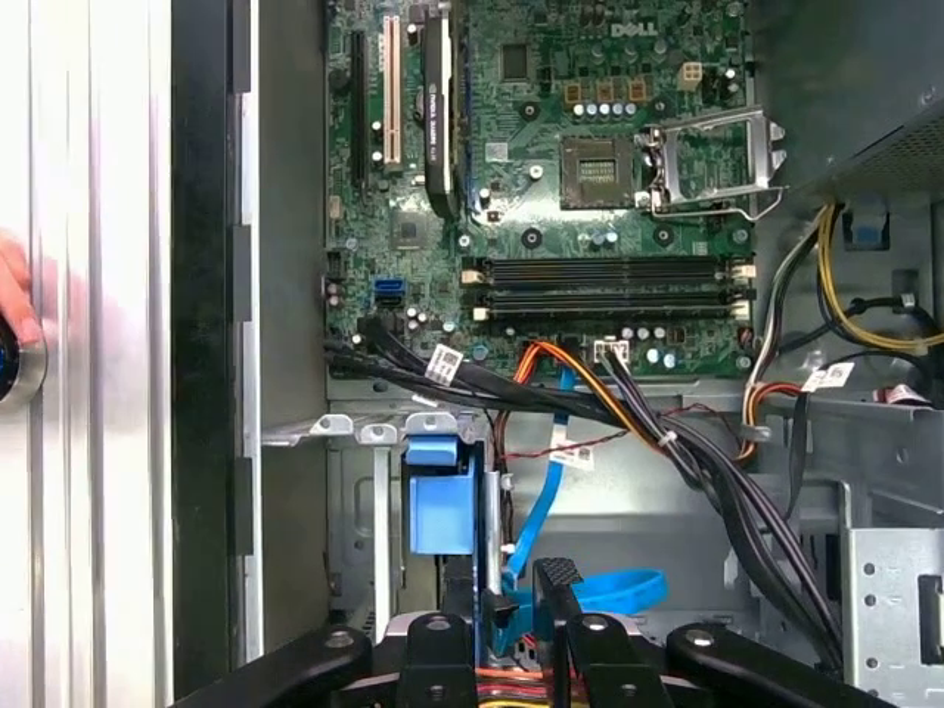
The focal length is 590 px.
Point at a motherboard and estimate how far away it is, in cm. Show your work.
Pixel: (496, 224)
Opposite edges: (329, 188), (723, 188)
Apparent size = 723 - 329 = 394 px
Real size ~ 22.6 cm
Distance from the camera = focal length * real size / apparent size = 590 * 22.6 / 394 = 33.8 cm
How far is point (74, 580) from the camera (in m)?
0.367
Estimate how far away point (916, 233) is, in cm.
33.5
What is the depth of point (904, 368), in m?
0.315
